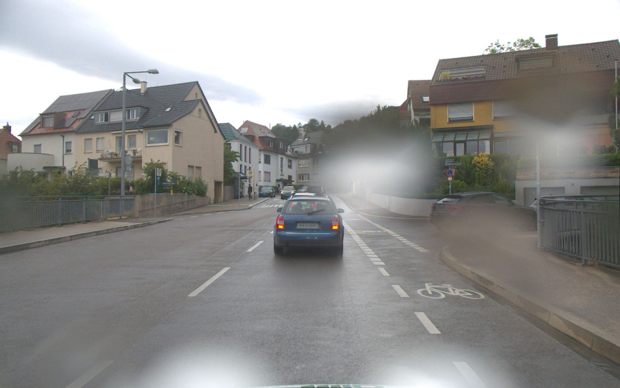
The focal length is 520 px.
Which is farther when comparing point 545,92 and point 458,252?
point 545,92

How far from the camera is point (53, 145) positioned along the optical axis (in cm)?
5510

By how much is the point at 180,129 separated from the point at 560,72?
3212 cm

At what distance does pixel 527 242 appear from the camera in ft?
47.2

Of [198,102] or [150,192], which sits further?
[198,102]

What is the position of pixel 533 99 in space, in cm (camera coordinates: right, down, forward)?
(1590, -637, 3800)

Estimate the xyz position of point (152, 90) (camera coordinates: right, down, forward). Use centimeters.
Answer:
(-1768, -1040, 5662)

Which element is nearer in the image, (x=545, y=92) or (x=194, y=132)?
(x=545, y=92)

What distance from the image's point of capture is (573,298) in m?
7.02

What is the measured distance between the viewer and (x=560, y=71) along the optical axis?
123ft

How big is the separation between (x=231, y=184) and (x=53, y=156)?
2023 centimetres

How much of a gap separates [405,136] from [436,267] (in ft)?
83.8

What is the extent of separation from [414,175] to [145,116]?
96.3ft

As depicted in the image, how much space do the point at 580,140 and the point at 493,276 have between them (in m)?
32.4

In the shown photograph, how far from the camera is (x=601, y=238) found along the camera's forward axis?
9.66m

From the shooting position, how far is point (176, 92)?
54320 mm

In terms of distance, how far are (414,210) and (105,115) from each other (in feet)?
116

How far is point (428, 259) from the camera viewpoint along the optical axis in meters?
12.6

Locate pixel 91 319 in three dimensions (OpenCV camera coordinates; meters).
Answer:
(-2.78, 1.52, 6.48)

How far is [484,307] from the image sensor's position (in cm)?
724

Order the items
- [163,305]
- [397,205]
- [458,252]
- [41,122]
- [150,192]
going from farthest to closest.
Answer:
[41,122]
[150,192]
[397,205]
[458,252]
[163,305]

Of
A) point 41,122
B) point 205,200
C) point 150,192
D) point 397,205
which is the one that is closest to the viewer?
point 397,205

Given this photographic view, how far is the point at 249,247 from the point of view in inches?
579
